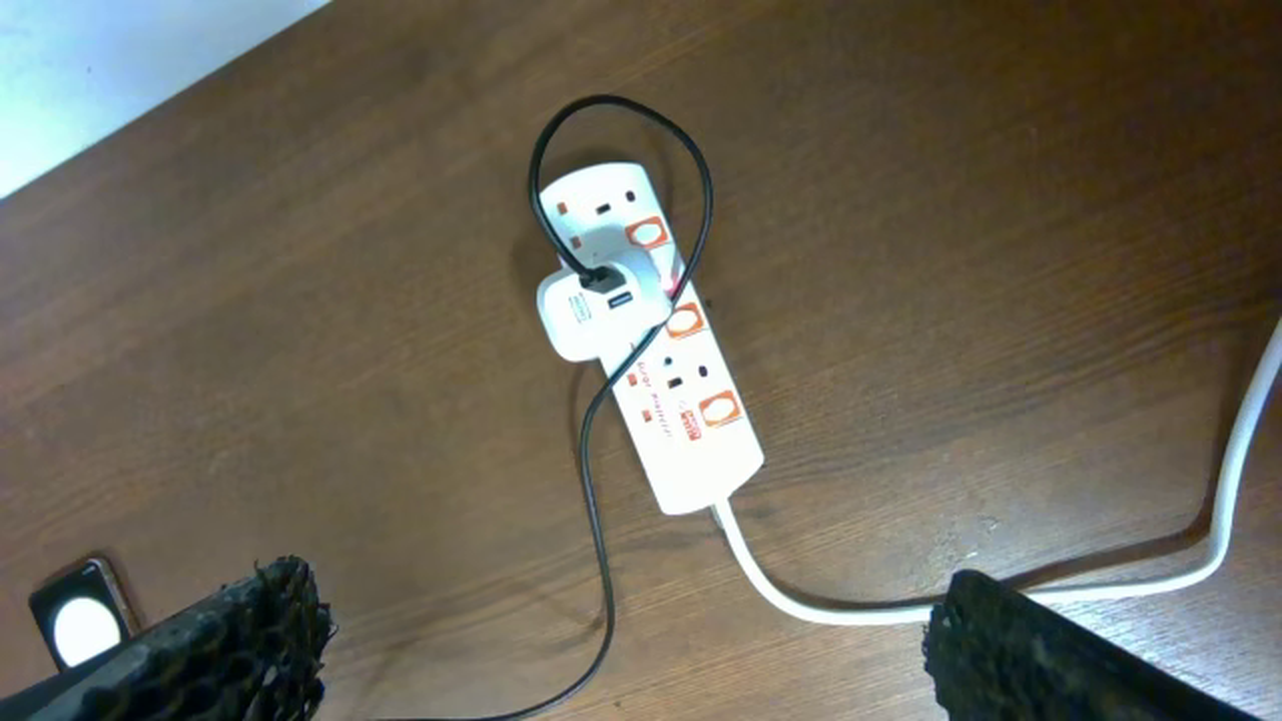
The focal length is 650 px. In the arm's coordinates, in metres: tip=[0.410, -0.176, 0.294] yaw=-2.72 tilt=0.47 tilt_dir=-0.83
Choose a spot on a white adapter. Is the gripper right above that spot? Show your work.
White adapter: pixel (678, 399)
Going straight down, the gripper lands at: (716, 430)
Gap right in the image ~ -0.023 m
Gap up in the image ~ 0.018 m
Image right, in the arm's axes = (cos(yaw), sin(yaw)) = (cos(-2.72), sin(-2.72)) = (-0.912, -0.409)
Image up, in the arm's axes = (-sin(yaw), cos(yaw)) = (0.409, -0.912)
Move = gap right * image right + gap up * image up = -0.023 * (-0.912, -0.409) + 0.018 * (0.409, -0.912) = (0.028, -0.007) m
Goal = tip + move = (0.410, -0.176) + (0.028, -0.007) = (0.438, -0.183) m
Distance to move = sqrt(0.028**2 + (-0.007)**2) = 0.029 m
Lined up (within 0.02 m)? 0.029 >= 0.02, so no
